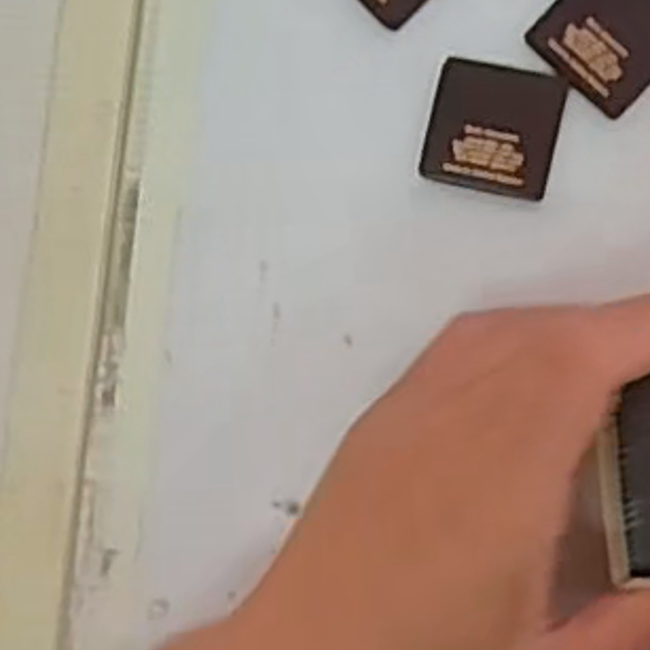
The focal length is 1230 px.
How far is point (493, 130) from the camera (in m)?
0.329
